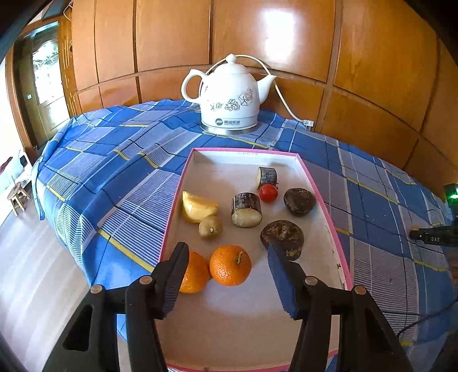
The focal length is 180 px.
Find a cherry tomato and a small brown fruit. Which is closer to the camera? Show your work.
Cherry tomato: at (268, 192), depth ≈ 23.3 cm
Small brown fruit: at (210, 227), depth ≈ 18.6 cm
Depths: 18.6 < 23.3
Answer: small brown fruit
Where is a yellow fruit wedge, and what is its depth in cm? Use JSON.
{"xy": [199, 210], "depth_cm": 20.1}
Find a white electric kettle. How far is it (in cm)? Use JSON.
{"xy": [229, 97], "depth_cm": 33.9}
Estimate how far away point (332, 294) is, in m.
0.06
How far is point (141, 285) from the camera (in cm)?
6.9
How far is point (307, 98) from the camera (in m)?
0.44
